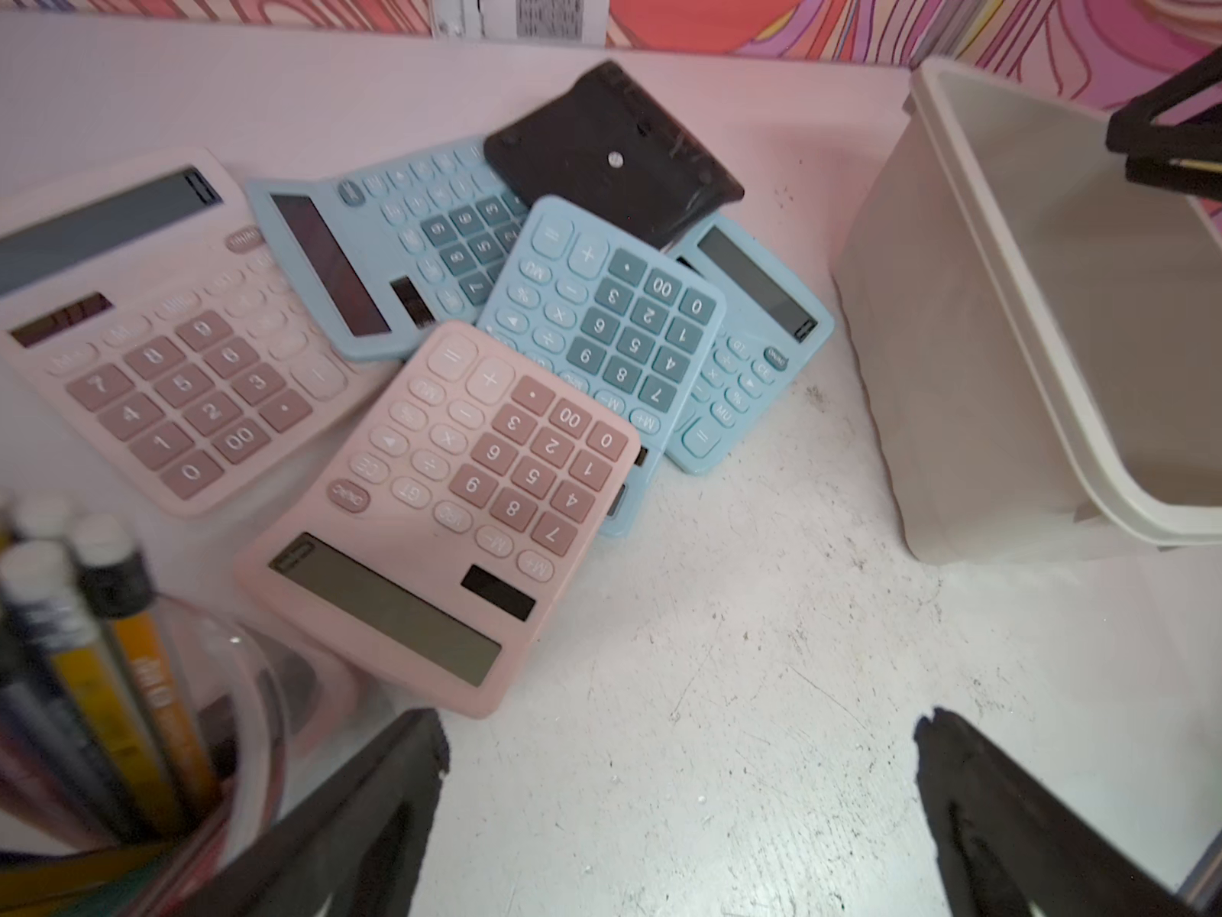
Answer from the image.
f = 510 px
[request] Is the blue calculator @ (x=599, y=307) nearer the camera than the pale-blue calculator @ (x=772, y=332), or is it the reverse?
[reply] the blue calculator
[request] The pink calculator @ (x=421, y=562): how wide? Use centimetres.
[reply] ~11.8cm
